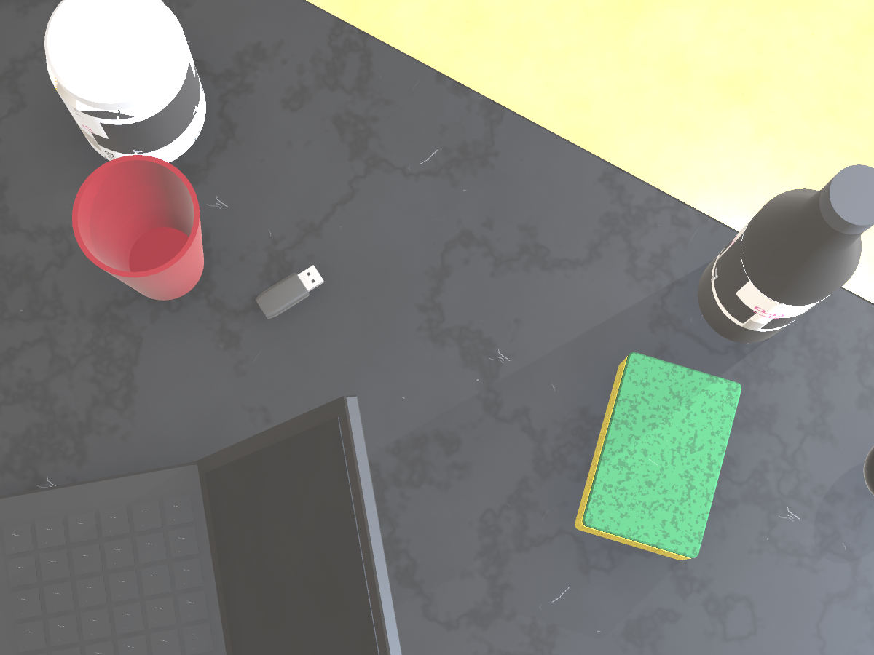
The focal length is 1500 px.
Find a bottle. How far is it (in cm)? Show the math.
Position in the image: (788, 257)
Edge pixels: (762, 206), (827, 296)
Size in the image = √((827 - 762)² + (296 - 206)²) = 111 px
Physical size ≈ 5.9 cm
Distance = focal length × physical size / size in the image = 1500 × 5.9 / 111 = 79.7 cm
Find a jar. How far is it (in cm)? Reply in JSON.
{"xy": [126, 76], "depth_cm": 82.5}
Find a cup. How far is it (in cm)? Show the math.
Position in the image: (141, 225)
Edge pixels: (83, 183), (203, 258)
Size in the image = √((203 - 83)² + (258 - 183)²) = 142 px
Physical size ≈ 8.5 cm
Distance = focal length × physical size / size in the image = 1500 × 8.5 / 142 = 89.8 cm
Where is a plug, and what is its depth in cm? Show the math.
Position in the image: (288, 292)
Edge pixels: (262, 309), (318, 273)
Size in the image = √((318 - 262)² + (309 - 273)²) = 67 px
Physical size ≈ 4.1 cm
Distance = focal length × physical size / size in the image = 1500 × 4.1 / 67 = 91.8 cm
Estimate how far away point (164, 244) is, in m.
0.927
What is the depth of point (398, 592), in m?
0.896
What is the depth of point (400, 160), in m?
0.947
